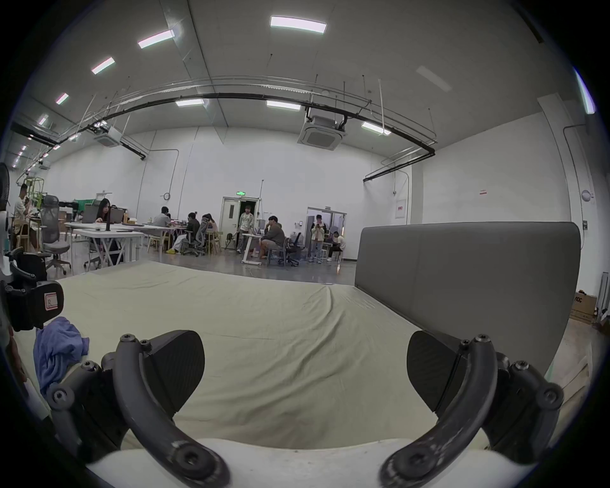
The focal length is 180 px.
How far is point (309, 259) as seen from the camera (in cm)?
677.7

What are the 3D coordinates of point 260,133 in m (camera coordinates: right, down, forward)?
(-1.902, -4.785, 6.708)

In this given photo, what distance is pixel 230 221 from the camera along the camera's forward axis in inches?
267.57

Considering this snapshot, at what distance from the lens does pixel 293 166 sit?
7.07 metres

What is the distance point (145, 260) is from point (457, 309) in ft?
7.11

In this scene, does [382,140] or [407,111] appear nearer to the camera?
[407,111]

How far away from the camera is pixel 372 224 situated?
782.7cm

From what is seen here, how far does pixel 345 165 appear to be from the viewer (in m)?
7.43

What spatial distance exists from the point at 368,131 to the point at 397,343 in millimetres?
7571

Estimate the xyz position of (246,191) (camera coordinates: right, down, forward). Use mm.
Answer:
(-2348, -2112, 6789)

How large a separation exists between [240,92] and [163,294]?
623.5 cm

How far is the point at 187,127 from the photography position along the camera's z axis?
5994 mm

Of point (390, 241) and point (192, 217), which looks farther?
point (192, 217)

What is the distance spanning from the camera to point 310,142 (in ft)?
13.68

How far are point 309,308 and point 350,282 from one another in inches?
127.03

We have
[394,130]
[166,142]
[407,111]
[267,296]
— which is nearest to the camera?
[267,296]

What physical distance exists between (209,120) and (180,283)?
7976 millimetres

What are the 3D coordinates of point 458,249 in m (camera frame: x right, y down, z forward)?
(0.615, 0.020, 0.551)

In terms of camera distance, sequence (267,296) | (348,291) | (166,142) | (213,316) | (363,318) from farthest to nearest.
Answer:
(166,142)
(348,291)
(267,296)
(363,318)
(213,316)

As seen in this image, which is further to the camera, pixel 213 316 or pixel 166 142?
pixel 166 142

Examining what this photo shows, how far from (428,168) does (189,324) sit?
9107mm

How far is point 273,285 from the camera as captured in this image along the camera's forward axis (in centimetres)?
126.5

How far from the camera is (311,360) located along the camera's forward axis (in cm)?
47.9
